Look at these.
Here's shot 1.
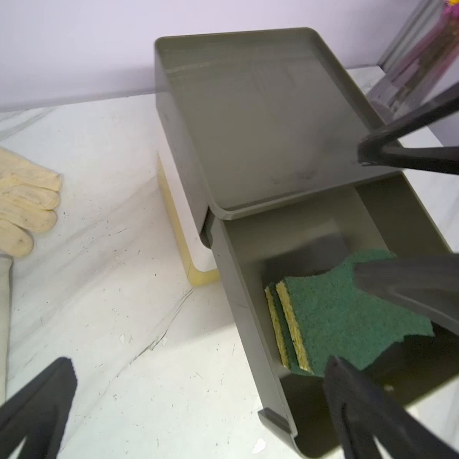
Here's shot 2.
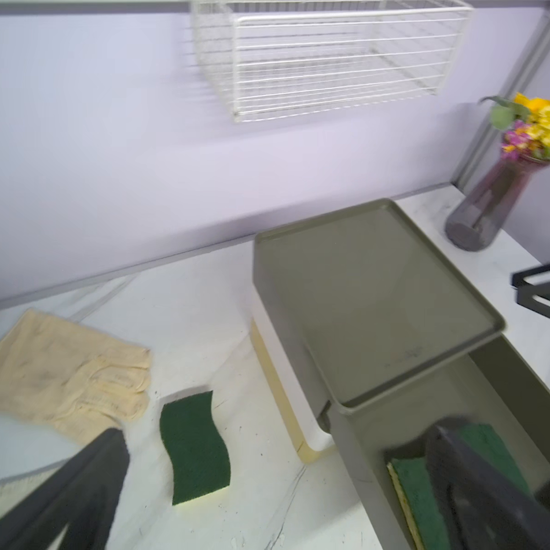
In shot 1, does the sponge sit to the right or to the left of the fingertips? right
